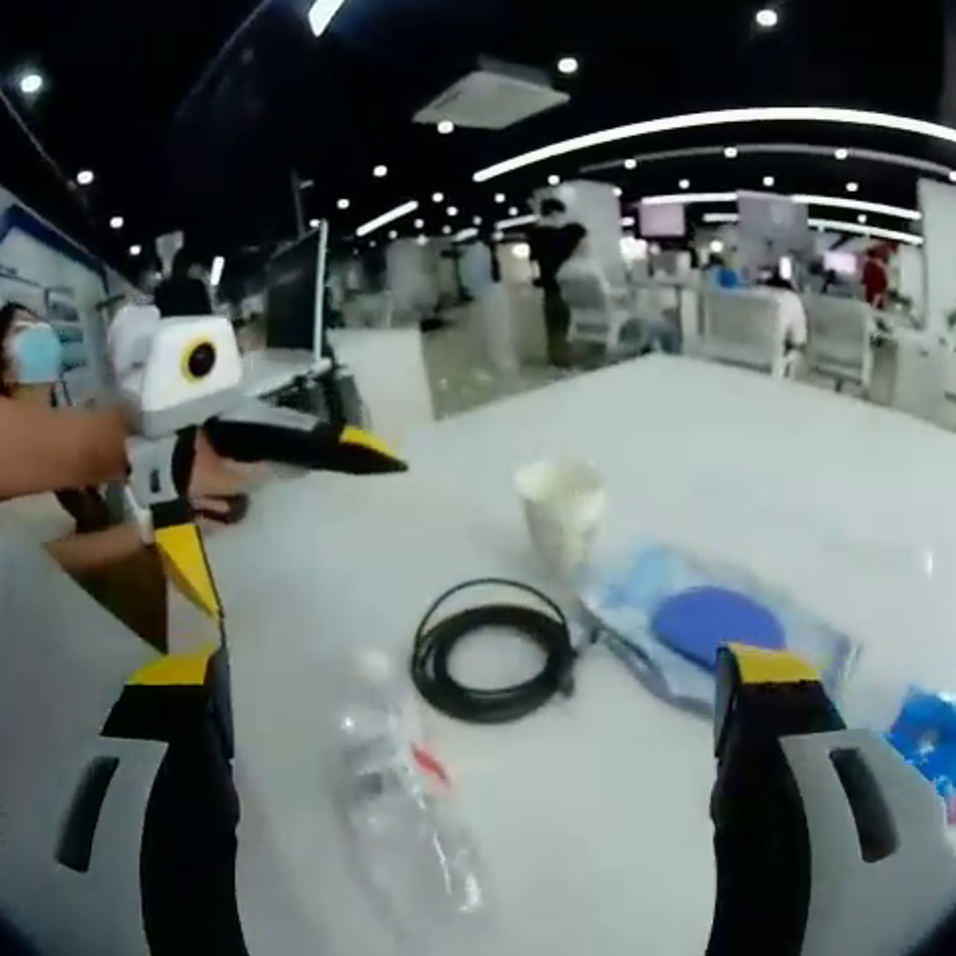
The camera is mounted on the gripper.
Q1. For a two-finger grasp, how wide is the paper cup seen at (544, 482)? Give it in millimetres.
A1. about 63 millimetres

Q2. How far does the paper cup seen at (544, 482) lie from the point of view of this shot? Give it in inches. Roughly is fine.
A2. about 14 inches

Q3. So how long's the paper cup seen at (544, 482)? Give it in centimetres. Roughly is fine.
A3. about 9 centimetres

